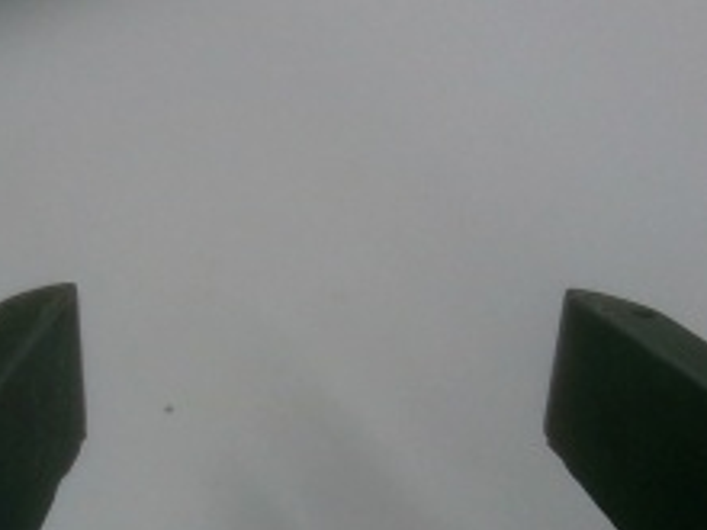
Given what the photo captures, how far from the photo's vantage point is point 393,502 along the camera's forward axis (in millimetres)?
185

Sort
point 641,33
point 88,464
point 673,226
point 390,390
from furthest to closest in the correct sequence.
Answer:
1. point 641,33
2. point 673,226
3. point 390,390
4. point 88,464

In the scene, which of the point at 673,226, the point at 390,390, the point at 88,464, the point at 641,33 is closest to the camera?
the point at 88,464

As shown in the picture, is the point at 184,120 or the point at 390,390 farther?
the point at 184,120

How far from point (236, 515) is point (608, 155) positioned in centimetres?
18.9

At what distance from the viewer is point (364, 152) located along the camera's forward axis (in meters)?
0.27

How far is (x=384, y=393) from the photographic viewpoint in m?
0.20

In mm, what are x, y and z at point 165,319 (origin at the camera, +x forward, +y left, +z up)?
(218, 60, -17)

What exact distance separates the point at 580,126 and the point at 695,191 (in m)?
0.05

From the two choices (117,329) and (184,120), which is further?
(184,120)

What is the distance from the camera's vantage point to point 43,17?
1.065 ft

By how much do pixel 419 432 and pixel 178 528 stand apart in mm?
71

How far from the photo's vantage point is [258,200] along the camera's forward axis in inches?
9.94

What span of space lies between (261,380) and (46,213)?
0.353ft

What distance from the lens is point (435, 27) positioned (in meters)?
0.33

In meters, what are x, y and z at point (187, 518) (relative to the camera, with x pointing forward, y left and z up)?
(0.178, 0.043, -0.067)

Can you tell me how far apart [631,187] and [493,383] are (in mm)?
100

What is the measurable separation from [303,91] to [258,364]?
0.437 ft

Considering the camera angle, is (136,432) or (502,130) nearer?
(136,432)

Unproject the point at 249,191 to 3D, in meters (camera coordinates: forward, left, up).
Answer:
(0.255, 0.039, 0.027)

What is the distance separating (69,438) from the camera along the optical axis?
89 millimetres

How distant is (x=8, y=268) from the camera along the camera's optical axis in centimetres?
22.8

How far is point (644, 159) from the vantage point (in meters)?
0.27
